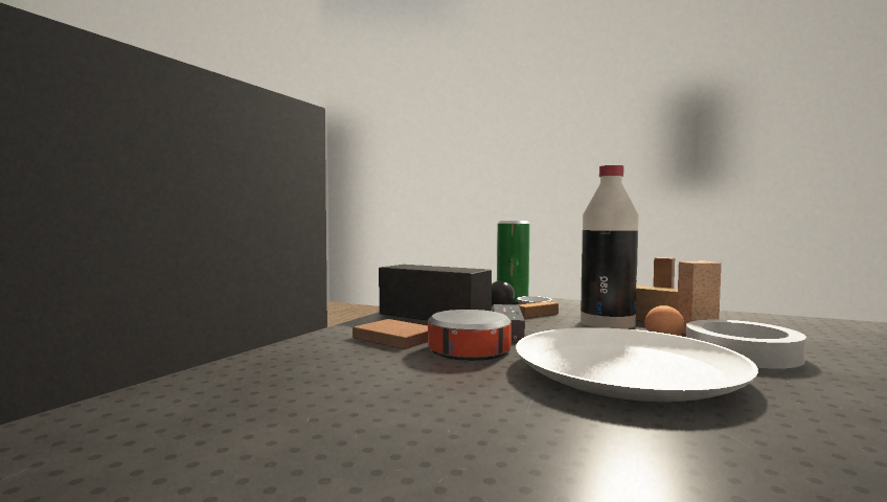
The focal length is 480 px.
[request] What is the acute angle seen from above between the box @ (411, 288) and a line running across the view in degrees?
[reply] 31
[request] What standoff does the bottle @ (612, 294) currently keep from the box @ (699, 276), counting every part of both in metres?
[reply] 0.048
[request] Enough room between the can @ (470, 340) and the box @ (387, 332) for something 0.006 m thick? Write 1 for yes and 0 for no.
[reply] 1
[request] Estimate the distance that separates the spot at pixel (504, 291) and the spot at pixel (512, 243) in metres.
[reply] 0.091
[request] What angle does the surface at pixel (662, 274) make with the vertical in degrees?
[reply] 0
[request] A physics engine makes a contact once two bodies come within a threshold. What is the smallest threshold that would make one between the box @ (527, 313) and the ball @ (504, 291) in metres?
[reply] 0.037
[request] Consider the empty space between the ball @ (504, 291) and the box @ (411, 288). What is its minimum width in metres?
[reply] 0.052
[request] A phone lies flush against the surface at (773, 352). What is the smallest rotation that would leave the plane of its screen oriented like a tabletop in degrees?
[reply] 90
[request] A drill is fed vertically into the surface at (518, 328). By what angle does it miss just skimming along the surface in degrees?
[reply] 0
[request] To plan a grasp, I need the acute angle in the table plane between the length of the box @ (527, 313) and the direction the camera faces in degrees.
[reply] 58
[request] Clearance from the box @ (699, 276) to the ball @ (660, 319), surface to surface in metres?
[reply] 0.029
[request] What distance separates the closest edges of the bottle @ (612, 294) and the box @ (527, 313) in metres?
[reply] 0.044
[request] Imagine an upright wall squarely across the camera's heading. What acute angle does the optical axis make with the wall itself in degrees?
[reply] 87
